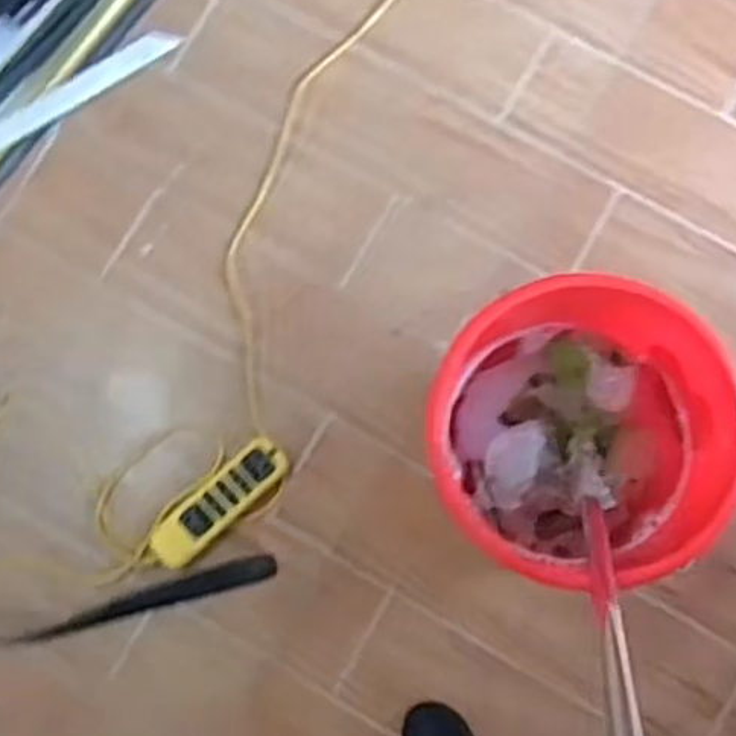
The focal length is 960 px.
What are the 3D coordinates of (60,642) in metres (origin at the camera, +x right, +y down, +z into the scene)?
(-0.387, 0.346, 1.166)

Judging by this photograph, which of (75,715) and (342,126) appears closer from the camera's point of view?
(75,715)

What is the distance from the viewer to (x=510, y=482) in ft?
3.379

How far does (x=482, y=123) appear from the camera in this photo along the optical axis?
4.324ft

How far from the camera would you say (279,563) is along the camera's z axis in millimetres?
1178

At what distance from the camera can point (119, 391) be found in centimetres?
123.1

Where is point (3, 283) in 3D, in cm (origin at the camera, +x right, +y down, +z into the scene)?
(-48.4, -11.0, 126.3)

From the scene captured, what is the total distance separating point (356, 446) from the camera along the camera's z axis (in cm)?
121.6

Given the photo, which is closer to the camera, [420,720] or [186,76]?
[420,720]

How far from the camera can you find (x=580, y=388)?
1082 millimetres

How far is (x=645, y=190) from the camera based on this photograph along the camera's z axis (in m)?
1.309

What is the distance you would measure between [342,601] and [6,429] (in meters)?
0.484

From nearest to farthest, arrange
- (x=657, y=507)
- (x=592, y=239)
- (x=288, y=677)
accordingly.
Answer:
(x=657, y=507)
(x=288, y=677)
(x=592, y=239)

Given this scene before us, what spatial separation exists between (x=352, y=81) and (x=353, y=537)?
61.2cm

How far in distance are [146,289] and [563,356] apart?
21.06 inches

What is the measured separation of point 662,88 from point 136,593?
3.066 ft

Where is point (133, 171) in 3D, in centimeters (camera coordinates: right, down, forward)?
(-31.4, -25.9, 128.9)

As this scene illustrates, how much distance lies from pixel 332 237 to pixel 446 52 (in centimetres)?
30.6

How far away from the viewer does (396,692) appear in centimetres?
117.0

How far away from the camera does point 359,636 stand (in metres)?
1.176

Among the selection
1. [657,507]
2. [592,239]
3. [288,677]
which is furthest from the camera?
[592,239]

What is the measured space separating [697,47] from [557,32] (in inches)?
7.83

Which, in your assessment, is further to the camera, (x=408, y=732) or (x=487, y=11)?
(x=487, y=11)
